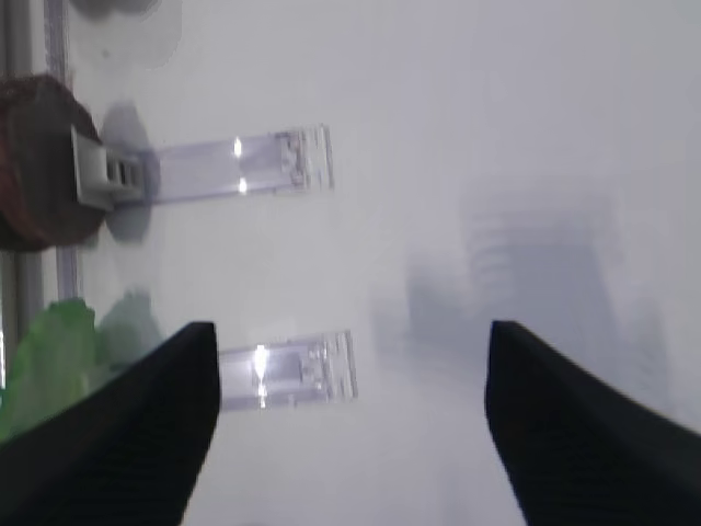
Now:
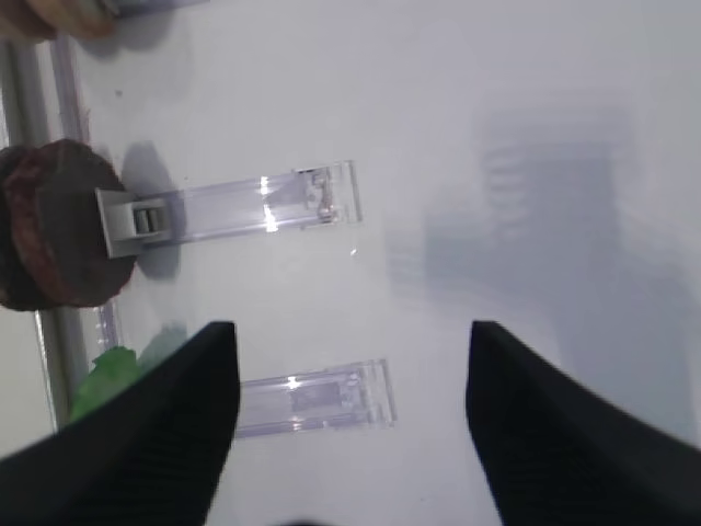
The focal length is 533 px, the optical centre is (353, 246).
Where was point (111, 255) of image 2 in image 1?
[80, 201]
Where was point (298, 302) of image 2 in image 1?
[266, 270]
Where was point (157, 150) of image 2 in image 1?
[138, 111]
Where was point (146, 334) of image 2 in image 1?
[108, 299]
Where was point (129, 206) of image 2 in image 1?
[103, 151]
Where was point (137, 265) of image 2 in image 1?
[106, 224]
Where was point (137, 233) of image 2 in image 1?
[109, 180]
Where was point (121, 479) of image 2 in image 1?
on the gripper
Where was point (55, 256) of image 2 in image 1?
[21, 180]
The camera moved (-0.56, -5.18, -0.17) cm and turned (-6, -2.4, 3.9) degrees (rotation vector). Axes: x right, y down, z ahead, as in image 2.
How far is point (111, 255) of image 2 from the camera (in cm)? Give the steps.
Same point in image 1: (80, 201)
Lens distortion: small
Without the rotation = (80, 201) rotated by (6, 2.4, -3.9) degrees = (100, 164)
Parallax in y = 164 - 255 = -91 px
Pixels from centre = 164 - 246 = -82 px
Depth = (focal length · move down - pixels from centre · move ahead) / parallax = (533 · (-5.18) - (-82) · (-0.17)) / (-91) = (-2760.94 - 13.94) / (-91) = -2774.88 / (-91) = 30.5 cm
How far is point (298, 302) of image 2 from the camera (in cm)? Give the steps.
Same point in image 1: (266, 270)
Lens distortion: small
Without the rotation = (266, 270) rotated by (6, 2.4, -3.9) degrees = (289, 219)
Parallax in y = 219 - 302 = -83 px
Pixels from centre = 219 - 246 = -27 px
Depth = (focal length · move down - pixels from centre · move ahead) / parallax = (533 · (-5.18) - (-27) · (-0.17)) / (-83) = (-2760.94 - 4.59) / (-83) = -2765.53 / (-83) = 33.3 cm
